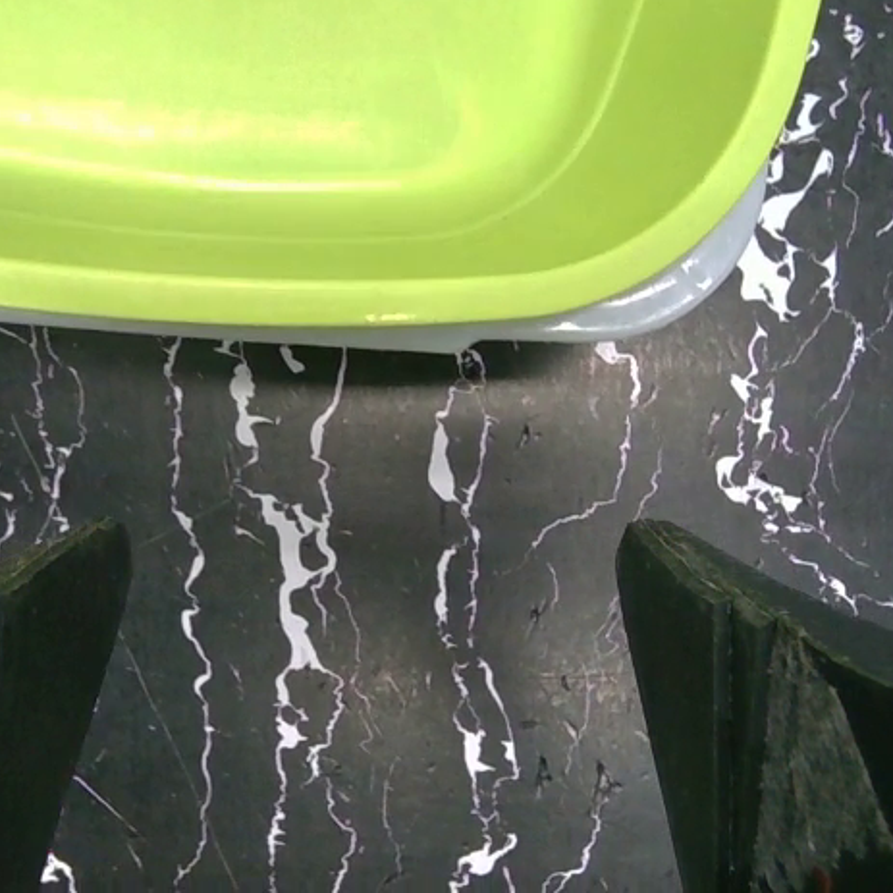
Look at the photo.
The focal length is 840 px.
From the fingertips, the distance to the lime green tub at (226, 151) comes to 12.2 cm.
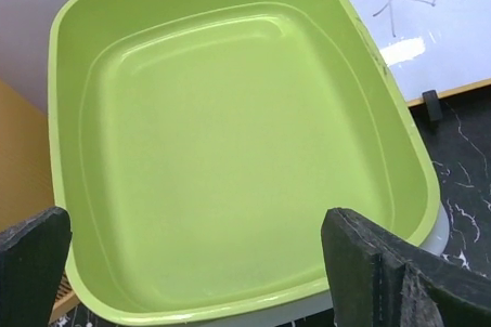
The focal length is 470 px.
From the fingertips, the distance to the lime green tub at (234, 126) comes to 32.8 cm.
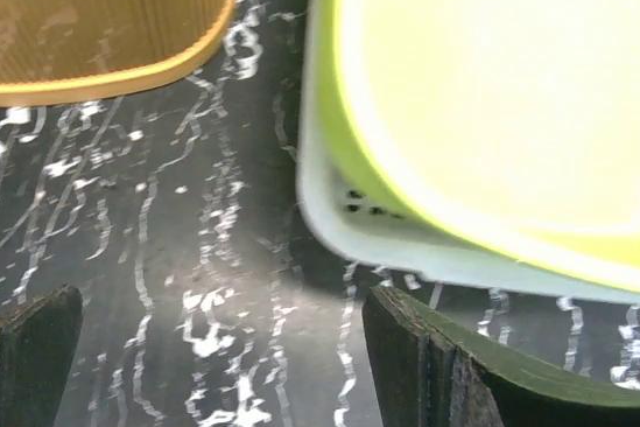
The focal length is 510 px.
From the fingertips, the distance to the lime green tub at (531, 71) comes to 23.6 cm.
